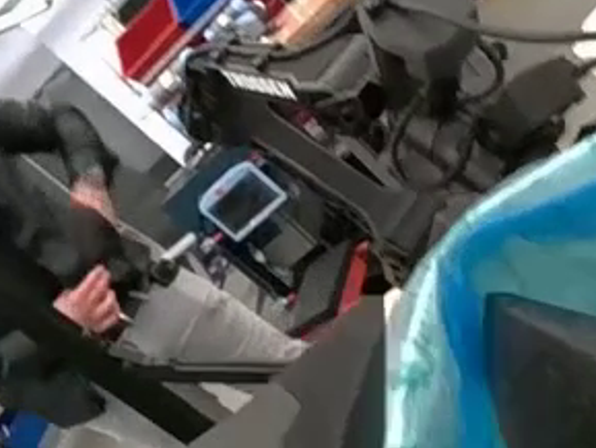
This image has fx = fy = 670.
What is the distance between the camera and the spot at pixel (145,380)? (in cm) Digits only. 80.9
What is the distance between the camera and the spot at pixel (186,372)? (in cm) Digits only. 79.2
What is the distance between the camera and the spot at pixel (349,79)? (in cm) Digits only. 49.4
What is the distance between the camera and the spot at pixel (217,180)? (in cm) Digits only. 266.5
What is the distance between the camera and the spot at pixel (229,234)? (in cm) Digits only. 277.0
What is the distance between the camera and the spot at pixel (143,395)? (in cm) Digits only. 81.5
